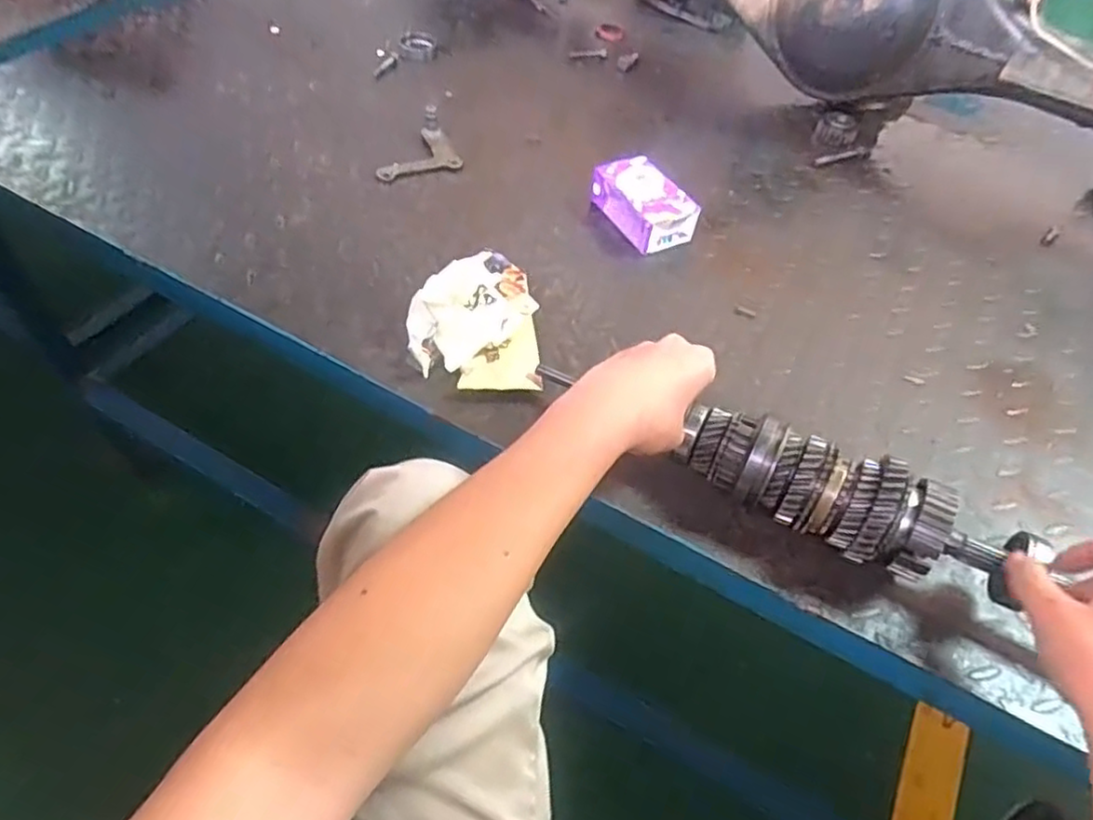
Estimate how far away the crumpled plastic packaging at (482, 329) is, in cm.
58.8
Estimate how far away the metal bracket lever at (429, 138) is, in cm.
76.8
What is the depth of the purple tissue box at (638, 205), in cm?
71.9
